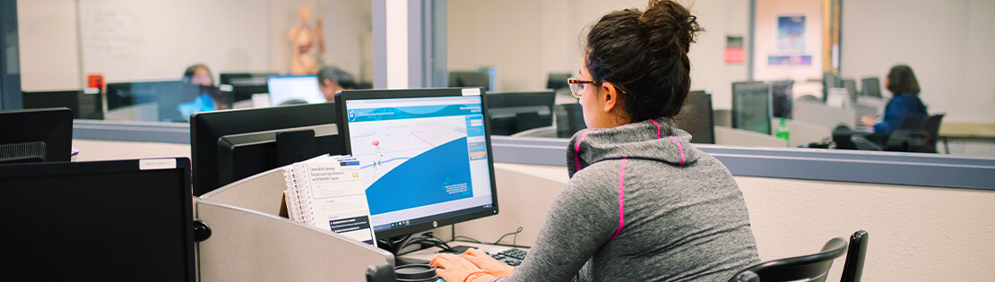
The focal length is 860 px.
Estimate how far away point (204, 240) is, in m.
1.934
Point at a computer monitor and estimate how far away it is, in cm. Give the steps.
Location: (421, 157)
Edges: (355, 91), (480, 217)
Size in pixels = sqrt((480 - 355)**2 + (217 - 91)**2) = 177 px
Actual size ~ 49.1 cm
Depth = focal length * actual size / size in pixels = 860 * 49.1 / 177 = 238.6 cm
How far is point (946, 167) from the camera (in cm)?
262.7
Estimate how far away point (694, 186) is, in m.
1.802
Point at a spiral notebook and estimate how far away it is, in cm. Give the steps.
Location: (328, 197)
Edges: (286, 166), (376, 236)
Size in pixels = sqrt((376 - 286)**2 + (236 - 166)**2) = 114 px
Actual size ~ 26.3 cm
Depth = focal length * actual size / size in pixels = 860 * 26.3 / 114 = 198.4 cm
